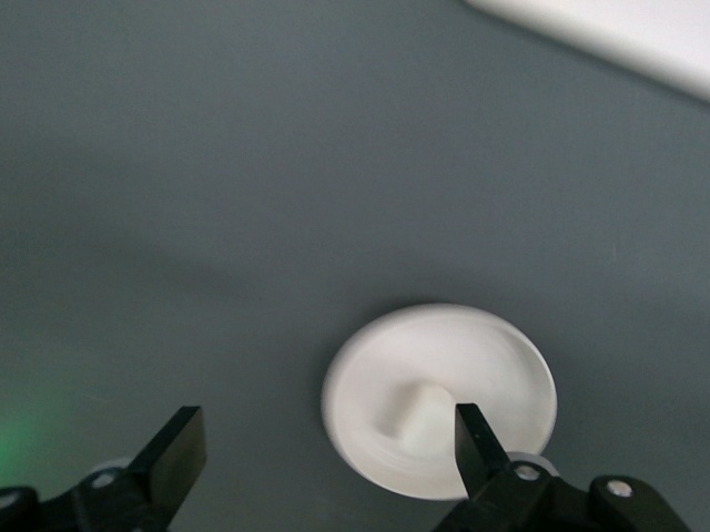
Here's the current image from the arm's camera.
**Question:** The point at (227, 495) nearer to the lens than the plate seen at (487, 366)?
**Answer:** No

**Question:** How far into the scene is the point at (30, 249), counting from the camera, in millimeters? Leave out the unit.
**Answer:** 372

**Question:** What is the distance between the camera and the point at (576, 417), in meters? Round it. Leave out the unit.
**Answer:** 0.41

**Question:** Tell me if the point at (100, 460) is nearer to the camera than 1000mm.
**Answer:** Yes

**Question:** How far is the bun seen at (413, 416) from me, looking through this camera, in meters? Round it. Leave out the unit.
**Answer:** 0.40

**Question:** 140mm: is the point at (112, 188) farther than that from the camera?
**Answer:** Yes

